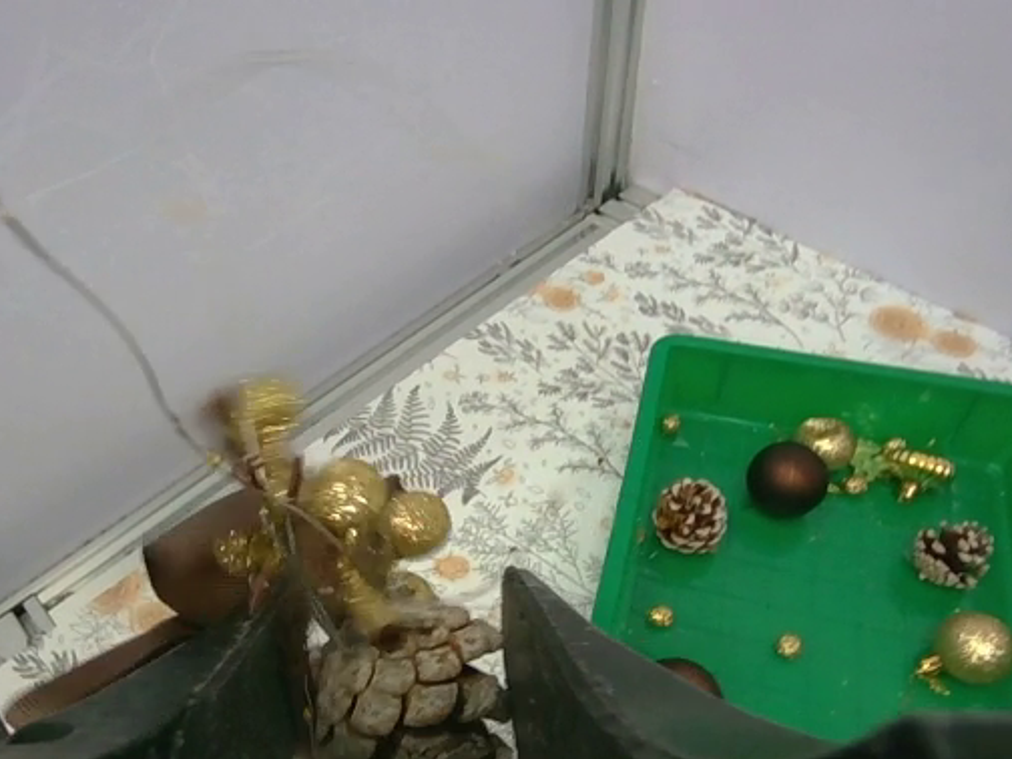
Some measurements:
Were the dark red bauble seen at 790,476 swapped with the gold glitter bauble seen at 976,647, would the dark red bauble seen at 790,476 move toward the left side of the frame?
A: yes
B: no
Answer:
B
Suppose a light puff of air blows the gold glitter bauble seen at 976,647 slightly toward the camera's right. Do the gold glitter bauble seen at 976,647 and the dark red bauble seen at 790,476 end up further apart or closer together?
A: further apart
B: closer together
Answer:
A
